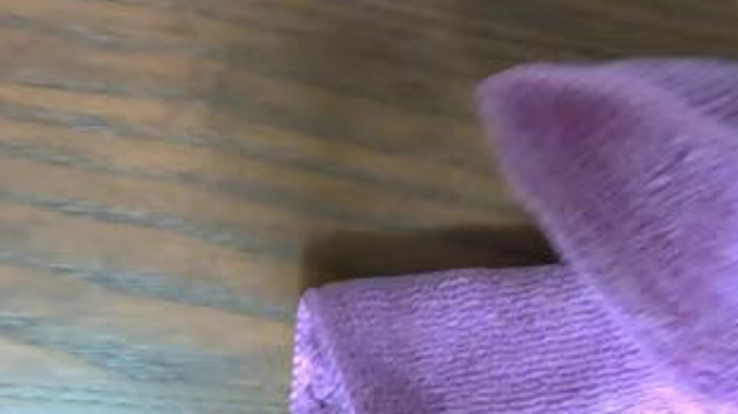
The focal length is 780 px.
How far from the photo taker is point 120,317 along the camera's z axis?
19.3 centimetres

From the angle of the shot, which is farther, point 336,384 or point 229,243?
point 229,243

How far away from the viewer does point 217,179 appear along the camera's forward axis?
0.646 ft

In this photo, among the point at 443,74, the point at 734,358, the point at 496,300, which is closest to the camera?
the point at 734,358

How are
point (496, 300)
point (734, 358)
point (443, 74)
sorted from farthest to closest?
point (443, 74)
point (496, 300)
point (734, 358)

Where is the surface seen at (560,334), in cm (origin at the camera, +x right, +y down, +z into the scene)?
(4.4, 2.9, 17.6)

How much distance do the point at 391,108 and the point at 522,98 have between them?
34 mm

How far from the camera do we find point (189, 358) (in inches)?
7.65

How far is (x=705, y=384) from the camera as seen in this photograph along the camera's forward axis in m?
0.16

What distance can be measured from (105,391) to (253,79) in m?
0.09

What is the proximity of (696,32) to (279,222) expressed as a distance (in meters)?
0.13

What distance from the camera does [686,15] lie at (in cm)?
21.4

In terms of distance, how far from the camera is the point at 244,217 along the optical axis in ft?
0.65

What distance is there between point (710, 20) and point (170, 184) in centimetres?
15.6

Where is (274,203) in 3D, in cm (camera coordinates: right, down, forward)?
(-2.3, -0.1, 19.8)

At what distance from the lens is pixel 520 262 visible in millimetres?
204

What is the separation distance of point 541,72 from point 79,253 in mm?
124

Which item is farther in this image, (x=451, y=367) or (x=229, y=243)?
(x=229, y=243)

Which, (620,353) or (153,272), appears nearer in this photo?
(620,353)

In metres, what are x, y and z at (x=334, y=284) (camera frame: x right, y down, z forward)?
(-0.008, 0.019, 0.188)

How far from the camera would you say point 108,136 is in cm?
19.4

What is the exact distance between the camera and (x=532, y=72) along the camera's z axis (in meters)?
0.20
